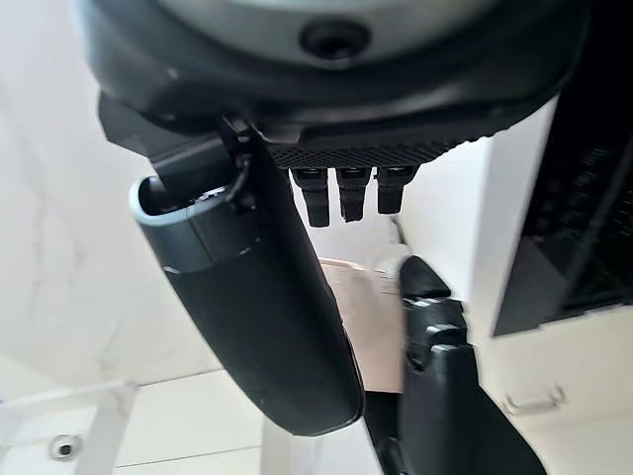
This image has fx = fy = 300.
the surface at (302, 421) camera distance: 10.2 centimeters.
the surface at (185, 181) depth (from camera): 6.1 centimeters.
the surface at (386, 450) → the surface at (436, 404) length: 5.9 centimeters.
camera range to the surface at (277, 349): 8.4 centimeters.
